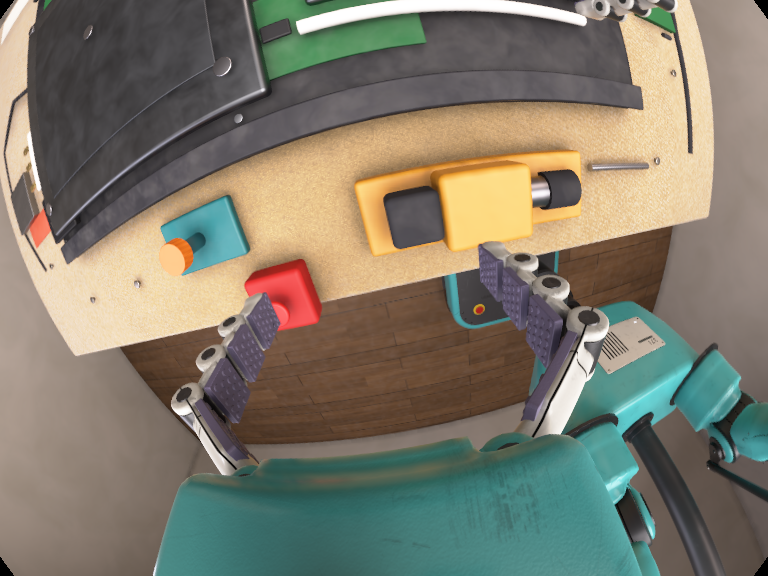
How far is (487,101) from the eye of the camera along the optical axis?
0.263 metres

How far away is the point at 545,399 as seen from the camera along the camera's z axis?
5.7 centimetres

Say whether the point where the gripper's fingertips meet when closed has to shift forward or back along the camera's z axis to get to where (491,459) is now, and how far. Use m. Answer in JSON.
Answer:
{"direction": "back", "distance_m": 0.113}

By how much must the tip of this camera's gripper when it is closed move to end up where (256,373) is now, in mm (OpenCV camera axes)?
(-54, 41, -31)

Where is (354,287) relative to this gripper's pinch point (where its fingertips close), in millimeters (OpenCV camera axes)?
(-38, 1, 269)

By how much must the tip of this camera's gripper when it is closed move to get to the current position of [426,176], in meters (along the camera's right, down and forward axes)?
(0.056, -0.130, 0.164)

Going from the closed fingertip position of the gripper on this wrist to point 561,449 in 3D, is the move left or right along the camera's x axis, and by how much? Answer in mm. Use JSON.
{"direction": "right", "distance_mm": 34}

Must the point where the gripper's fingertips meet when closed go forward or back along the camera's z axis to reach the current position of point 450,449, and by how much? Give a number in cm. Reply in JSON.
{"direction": "back", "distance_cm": 10.6}

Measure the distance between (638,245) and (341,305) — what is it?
1786 mm

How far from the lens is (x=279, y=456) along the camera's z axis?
1.802 m

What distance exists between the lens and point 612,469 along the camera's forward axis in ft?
0.755

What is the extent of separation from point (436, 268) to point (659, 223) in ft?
1.679

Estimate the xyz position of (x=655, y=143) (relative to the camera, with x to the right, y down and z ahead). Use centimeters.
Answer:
(50.8, -27.0, 30.1)

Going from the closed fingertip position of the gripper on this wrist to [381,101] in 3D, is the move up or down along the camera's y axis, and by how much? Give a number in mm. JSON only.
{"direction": "up", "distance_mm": 200}

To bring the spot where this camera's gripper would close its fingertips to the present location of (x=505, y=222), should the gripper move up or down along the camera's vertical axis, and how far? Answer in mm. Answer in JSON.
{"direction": "up", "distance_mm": 72}

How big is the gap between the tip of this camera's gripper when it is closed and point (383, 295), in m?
1.141

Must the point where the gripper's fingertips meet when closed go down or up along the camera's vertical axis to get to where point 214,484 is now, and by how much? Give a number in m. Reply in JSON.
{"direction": "down", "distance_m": 0.039}

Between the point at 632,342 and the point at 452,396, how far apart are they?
4.647 feet

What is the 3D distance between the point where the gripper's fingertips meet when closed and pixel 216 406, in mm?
97

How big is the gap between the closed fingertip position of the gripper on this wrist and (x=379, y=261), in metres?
0.253
